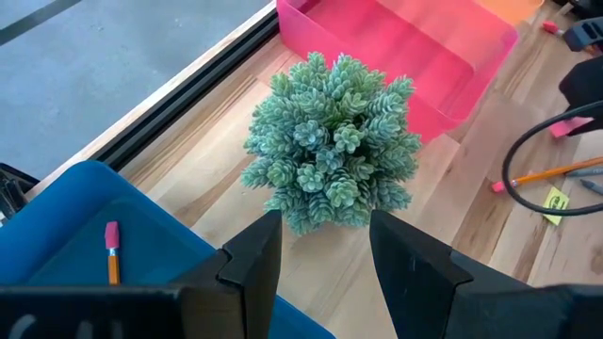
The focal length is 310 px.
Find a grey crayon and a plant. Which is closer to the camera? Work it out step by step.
Grey crayon: pixel (580, 170), depth ≈ 38.6 cm
Plant: pixel (334, 146), depth ≈ 20.5 cm
Compare the depths: 20.5 < 38.6
Closer: plant
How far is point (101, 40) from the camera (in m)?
1.40
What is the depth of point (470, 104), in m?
0.34
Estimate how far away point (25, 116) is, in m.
1.22
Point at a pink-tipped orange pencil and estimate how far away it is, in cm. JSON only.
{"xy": [111, 231], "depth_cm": 27.4}
